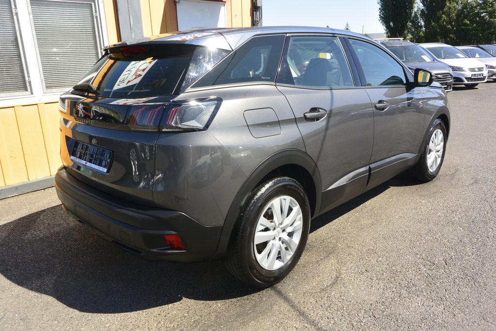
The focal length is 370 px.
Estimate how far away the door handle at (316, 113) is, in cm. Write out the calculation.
Edges: (305, 119), (325, 109)
Physical span ≈ 14.6 cm
Apparent span = √((325 − 305)² + (119 − 109)²) = 22 px
Distance = focal length × physical span / apparent span = 370 × 14.6 / 22 = 245.5 cm
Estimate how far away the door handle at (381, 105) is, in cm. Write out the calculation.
Edges: (374, 105), (389, 105)
Physical span ≈ 12.2 cm
Apparent span = 389 − 374 = 15 px
Distance = focal length × physical span / apparent span = 370 × 12.2 / 15 = 300.9 cm
